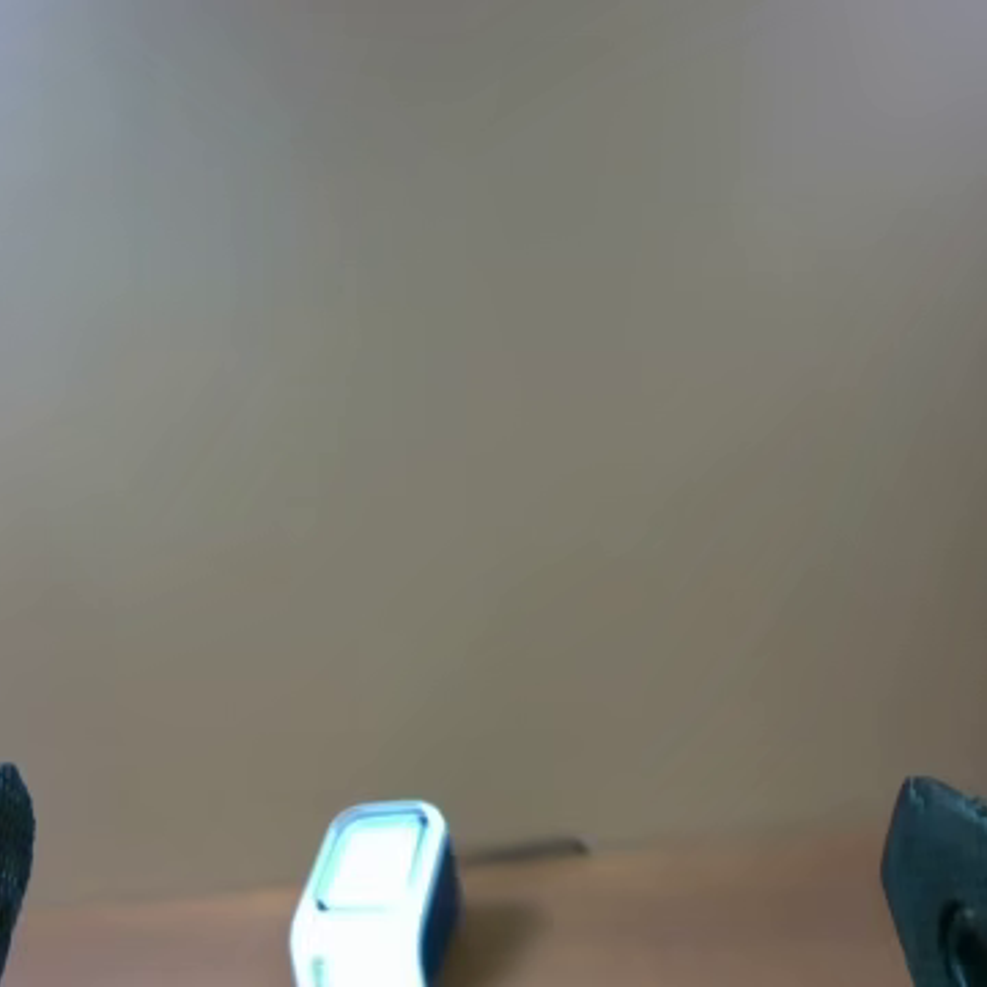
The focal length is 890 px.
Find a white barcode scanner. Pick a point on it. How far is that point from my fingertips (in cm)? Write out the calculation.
Where the fingertips would meet: pixel (456, 816), depth ~ 9.5 cm
White barcode scanner: pixel (376, 908), depth ~ 56.1 cm
Ahead = object depth - fingertip depth = 56.1 - 9.5 = 46.6 cm
Right of the fingertips ~ -5.1 cm
Down from the fingertips ~ 23.1 cm
Distance = sqrt(ahead**2 + right**2 + down**2) = sqrt(46.6**2 + (-5.1)**2 + 23.1**2) = 52.3 cm
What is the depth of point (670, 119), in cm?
57.7
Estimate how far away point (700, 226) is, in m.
0.583
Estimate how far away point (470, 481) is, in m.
0.646
